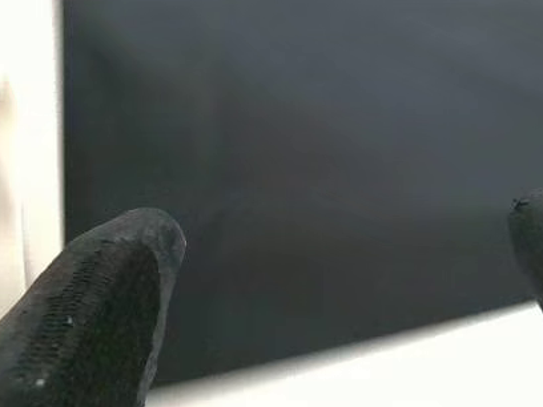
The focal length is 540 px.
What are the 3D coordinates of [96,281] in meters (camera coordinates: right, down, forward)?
(-0.022, 0.010, 0.073)

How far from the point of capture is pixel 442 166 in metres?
0.264

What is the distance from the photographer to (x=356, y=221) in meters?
0.233

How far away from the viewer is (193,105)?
0.934 feet

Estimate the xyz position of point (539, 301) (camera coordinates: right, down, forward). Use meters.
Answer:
(0.045, 0.017, 0.088)

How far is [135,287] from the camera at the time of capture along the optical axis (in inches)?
3.06

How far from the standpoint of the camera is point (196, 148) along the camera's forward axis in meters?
0.261

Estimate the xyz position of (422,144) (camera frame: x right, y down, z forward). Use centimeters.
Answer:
(7.9, -3.0, 27.6)

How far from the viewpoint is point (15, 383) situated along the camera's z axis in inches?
2.41

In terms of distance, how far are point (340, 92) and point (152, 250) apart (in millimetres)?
238

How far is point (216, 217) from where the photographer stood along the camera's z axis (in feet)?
0.755

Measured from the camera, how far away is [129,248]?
0.259 ft

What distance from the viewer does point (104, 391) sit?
0.070 metres
